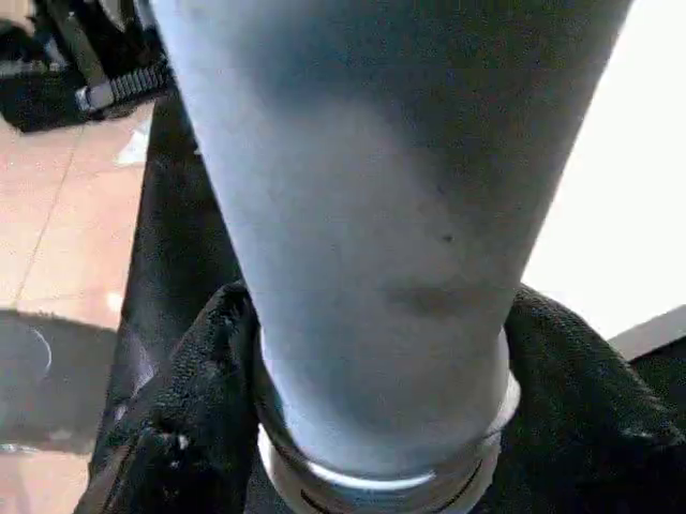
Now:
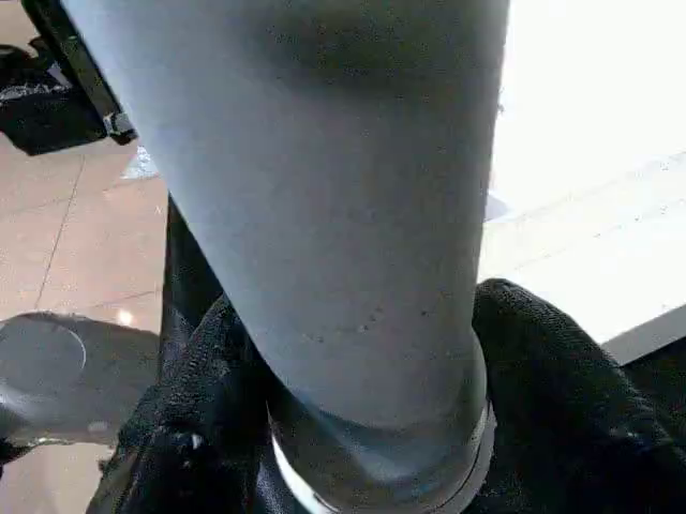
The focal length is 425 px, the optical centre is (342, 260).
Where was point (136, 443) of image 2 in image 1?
on the gripper
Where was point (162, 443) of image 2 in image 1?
on the gripper
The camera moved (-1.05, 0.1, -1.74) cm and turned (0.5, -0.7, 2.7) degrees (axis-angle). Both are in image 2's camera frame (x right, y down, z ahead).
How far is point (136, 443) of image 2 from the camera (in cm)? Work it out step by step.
Match in image 1: it moves with the camera, so can't triangulate
Estimated depth: about 6.1 cm
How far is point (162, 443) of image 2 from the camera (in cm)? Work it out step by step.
Match in image 1: it moves with the camera, so can't triangulate
Estimated depth: about 6.1 cm
